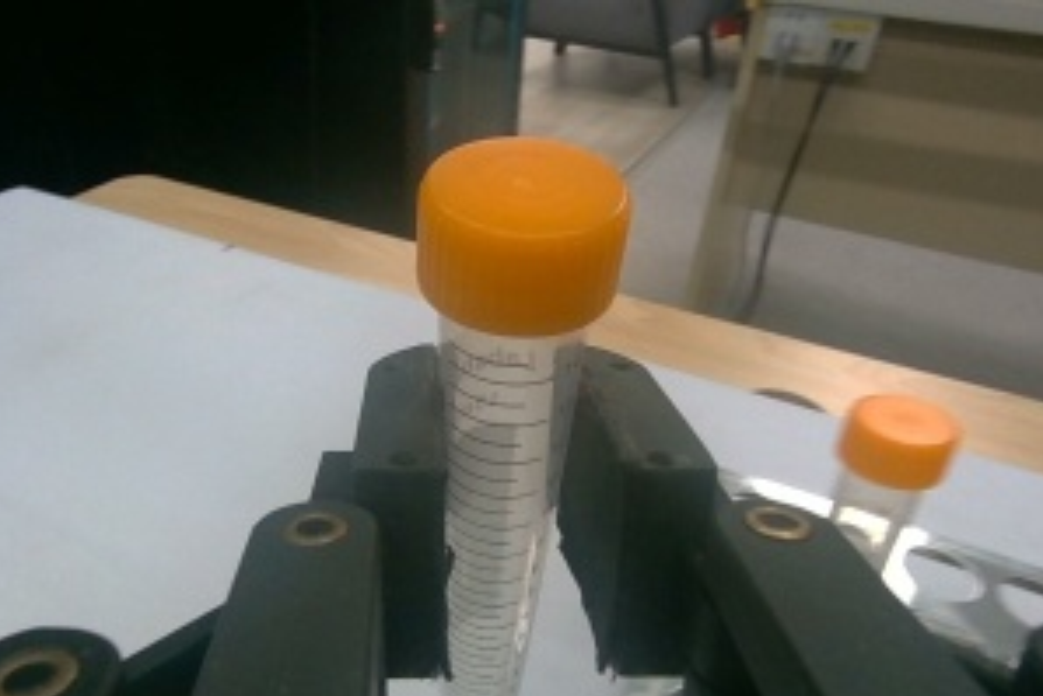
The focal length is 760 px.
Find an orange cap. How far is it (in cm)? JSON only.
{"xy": [523, 197], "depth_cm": 6.6}
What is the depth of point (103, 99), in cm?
125.2
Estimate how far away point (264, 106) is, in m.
1.357
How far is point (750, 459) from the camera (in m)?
0.338
